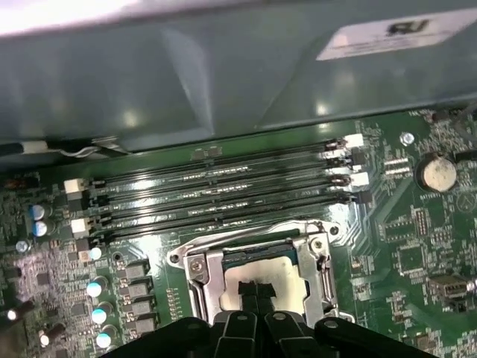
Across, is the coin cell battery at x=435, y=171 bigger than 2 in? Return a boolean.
False

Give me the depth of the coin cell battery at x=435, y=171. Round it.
Estimated at 17 cm.

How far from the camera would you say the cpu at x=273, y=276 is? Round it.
Close to 17 cm.

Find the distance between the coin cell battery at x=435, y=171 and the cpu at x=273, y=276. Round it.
11 cm or so.

